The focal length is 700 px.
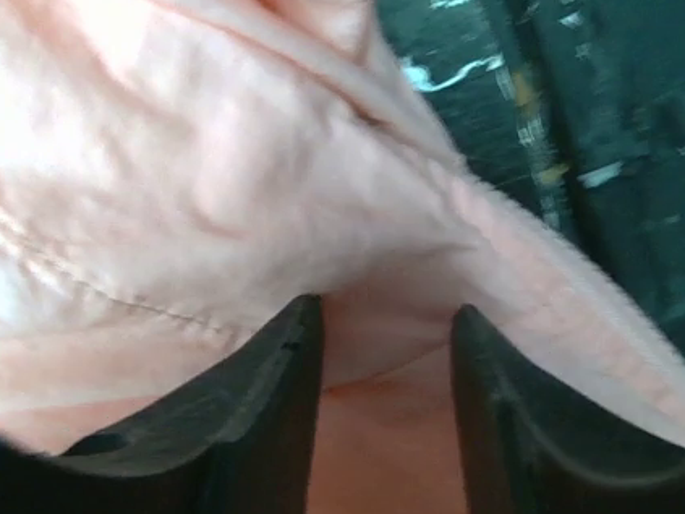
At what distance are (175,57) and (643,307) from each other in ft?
0.483

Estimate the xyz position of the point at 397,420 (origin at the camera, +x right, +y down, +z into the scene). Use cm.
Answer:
(1.3, 3.8, 16.3)

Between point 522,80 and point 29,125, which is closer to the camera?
point 29,125

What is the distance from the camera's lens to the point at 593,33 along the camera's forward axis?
0.174 metres

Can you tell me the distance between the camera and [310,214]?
14.2cm

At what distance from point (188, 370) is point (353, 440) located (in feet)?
0.135

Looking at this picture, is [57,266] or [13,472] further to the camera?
[57,266]

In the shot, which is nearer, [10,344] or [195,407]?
[195,407]

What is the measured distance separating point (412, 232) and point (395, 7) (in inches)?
2.46

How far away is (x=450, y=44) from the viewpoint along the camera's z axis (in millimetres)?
174

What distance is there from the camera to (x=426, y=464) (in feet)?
0.537

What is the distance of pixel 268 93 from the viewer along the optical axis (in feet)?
0.448

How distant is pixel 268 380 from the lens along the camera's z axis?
100 mm

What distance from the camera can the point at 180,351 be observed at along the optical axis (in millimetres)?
152

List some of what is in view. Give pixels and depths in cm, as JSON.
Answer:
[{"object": "jacket", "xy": [42, 127], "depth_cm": 13.7}]

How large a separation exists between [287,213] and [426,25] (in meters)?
0.066

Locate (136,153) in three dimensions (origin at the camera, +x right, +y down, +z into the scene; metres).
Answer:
(-0.040, -0.020, 0.138)

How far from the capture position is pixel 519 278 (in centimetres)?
14.7
